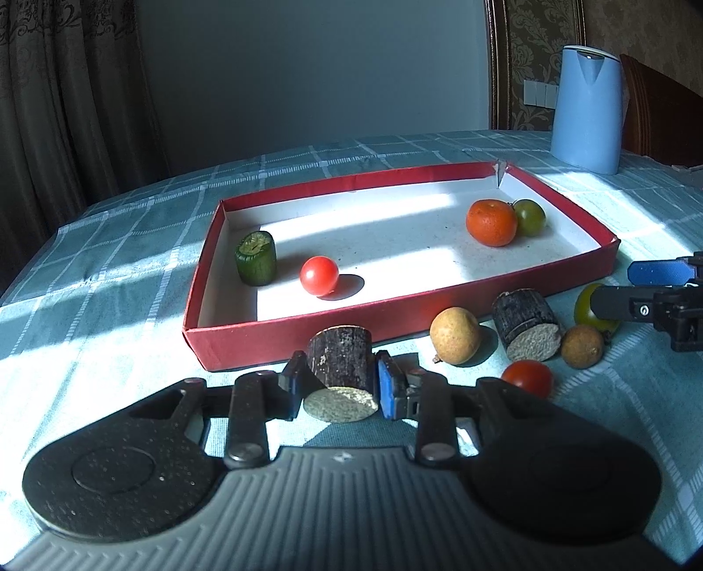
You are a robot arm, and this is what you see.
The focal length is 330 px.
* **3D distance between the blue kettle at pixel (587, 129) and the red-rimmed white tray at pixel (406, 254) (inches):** 18.9
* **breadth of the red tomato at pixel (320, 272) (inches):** 1.0
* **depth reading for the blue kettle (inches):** 16.3
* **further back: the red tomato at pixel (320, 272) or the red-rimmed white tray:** red-rimmed white tray
